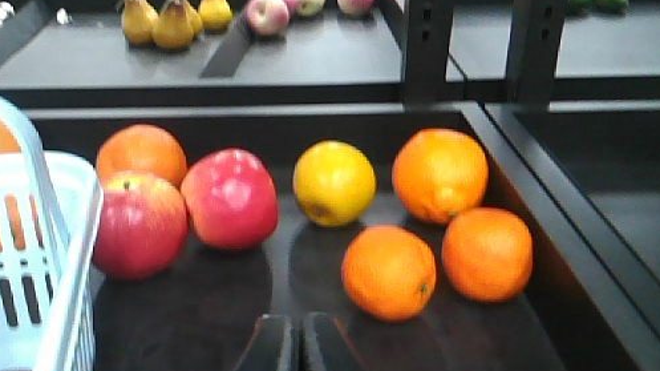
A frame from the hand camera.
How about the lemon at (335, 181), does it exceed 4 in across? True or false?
False

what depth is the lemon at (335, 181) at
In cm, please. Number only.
62.8

